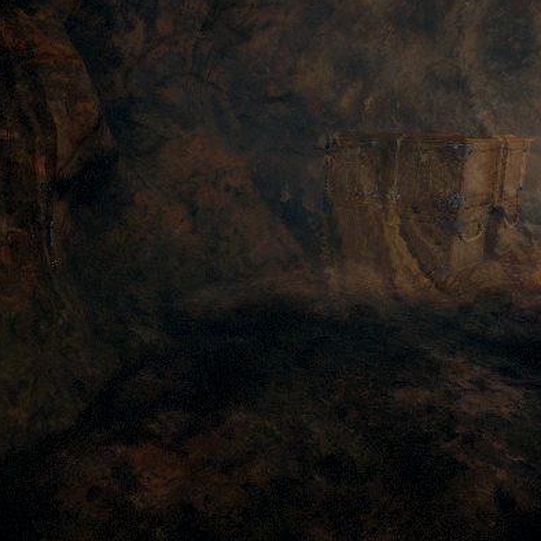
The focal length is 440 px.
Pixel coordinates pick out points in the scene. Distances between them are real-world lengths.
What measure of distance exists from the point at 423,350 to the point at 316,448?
1.60 meters

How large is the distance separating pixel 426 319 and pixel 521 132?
7215mm

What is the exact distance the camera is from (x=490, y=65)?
9.55m

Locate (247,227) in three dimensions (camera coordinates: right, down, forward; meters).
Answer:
(-0.33, -0.62, 5.98)

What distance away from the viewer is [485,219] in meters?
6.03

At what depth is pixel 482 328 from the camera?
429 cm

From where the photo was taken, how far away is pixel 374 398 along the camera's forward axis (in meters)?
3.08

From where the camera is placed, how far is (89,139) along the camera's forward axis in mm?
3712

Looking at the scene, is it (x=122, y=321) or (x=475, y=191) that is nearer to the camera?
(x=122, y=321)

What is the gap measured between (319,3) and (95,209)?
6.22 meters

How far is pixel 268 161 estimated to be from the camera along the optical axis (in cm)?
833

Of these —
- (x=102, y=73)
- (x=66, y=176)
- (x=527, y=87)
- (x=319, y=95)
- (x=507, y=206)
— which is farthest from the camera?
(x=527, y=87)

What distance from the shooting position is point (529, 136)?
9.52 metres

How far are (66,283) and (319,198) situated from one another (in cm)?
656

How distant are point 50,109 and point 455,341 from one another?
153 inches

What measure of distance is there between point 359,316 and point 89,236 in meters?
2.89

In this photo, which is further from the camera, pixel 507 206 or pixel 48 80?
pixel 507 206

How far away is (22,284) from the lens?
2910 mm

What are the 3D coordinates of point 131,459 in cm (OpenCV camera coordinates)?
(-75, 98, 242)

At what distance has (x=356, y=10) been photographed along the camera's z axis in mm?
8171

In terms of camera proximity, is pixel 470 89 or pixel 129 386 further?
pixel 470 89

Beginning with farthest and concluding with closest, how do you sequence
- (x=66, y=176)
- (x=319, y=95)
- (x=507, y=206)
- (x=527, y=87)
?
(x=527, y=87) → (x=319, y=95) → (x=507, y=206) → (x=66, y=176)

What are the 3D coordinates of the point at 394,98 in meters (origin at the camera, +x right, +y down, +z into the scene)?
(2.69, -3.80, 9.42)
